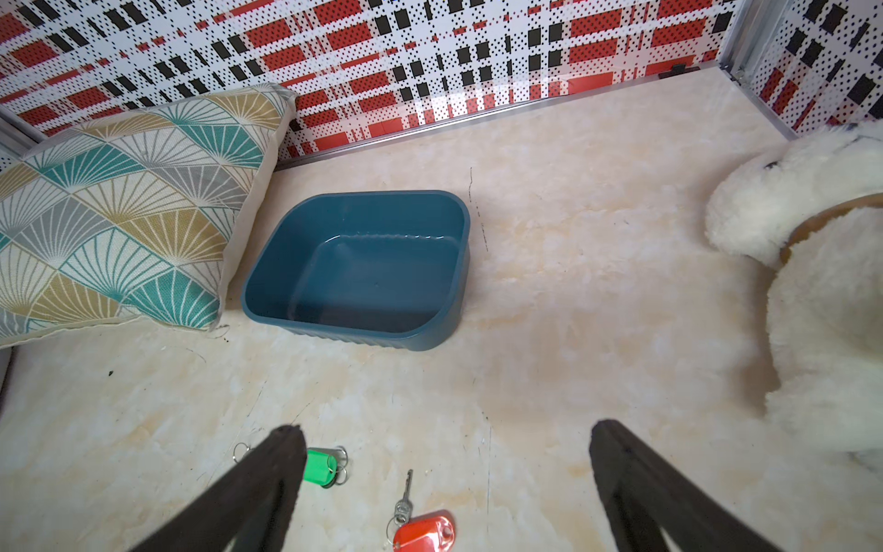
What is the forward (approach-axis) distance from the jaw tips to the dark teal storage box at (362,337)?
0.158 m.
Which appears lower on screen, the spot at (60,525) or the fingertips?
In the image, the spot at (60,525) appears lower than the fingertips.
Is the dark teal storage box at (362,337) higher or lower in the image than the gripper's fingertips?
The dark teal storage box at (362,337) is higher in the image.
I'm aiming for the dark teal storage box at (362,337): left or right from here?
I'd say left.
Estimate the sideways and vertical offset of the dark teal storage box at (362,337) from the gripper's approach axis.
Go 0.074 m to the left and 0.083 m down.
